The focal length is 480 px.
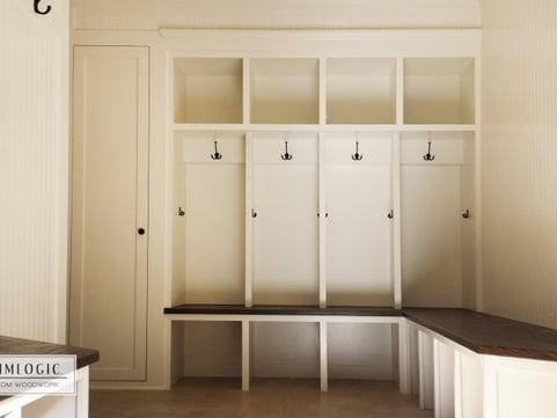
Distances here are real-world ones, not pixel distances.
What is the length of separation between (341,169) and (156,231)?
4.79 ft

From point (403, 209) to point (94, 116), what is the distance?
7.83 feet

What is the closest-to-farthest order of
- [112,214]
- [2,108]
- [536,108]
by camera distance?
1. [2,108]
2. [536,108]
3. [112,214]

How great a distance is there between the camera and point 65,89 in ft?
7.25

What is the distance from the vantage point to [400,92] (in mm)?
3356

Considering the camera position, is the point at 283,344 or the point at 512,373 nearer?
the point at 512,373

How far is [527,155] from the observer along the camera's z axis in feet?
8.88

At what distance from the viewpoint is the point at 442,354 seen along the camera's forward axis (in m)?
2.67

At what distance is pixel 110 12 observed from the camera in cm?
345

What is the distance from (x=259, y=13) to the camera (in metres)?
3.47

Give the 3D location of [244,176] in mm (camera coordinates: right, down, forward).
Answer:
(-261, -252, 3721)

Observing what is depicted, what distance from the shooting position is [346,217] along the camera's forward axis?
371 cm

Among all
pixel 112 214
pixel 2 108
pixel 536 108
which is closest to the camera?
pixel 2 108

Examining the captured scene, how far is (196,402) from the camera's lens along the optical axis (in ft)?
10.0

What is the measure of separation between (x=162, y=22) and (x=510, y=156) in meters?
2.54

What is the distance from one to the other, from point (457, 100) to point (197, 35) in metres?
2.05

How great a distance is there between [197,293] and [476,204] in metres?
2.16

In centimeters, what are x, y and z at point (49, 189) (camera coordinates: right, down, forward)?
(-99, -9, 208)

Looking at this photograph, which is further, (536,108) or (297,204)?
(297,204)

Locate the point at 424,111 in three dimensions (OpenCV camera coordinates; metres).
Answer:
(1.14, -0.76, 3.73)

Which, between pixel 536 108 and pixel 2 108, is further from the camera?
pixel 536 108

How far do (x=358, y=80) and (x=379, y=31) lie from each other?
467 mm

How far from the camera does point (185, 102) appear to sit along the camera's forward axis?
3.81 m
